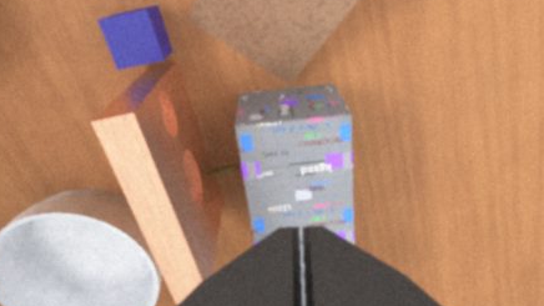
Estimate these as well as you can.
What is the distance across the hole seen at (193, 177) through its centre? 39 mm
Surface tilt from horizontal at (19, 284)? 83°
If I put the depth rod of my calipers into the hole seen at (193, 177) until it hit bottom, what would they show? 4 mm
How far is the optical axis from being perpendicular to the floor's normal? 66°
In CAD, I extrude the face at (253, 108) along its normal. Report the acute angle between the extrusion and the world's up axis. 90°
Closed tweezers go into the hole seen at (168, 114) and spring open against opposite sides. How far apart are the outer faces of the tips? 30 mm
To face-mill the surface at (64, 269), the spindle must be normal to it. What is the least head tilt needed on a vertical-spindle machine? 0°
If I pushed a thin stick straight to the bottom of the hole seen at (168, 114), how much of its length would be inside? 7 mm
